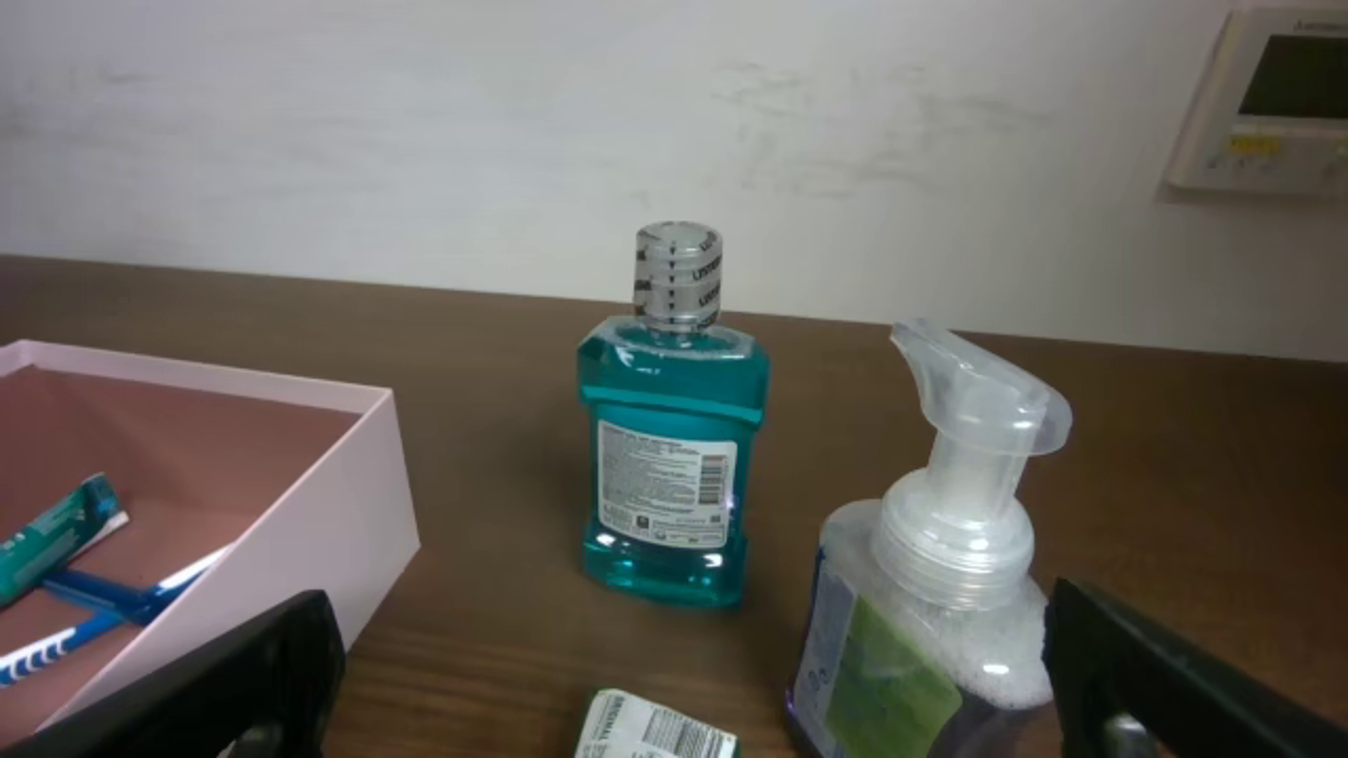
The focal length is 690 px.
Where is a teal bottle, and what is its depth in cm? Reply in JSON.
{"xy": [677, 369], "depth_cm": 25.6}
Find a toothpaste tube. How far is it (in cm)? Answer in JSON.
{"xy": [49, 540], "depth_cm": 30.9}
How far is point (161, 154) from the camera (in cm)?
60.9
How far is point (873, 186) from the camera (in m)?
0.562
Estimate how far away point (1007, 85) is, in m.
0.514
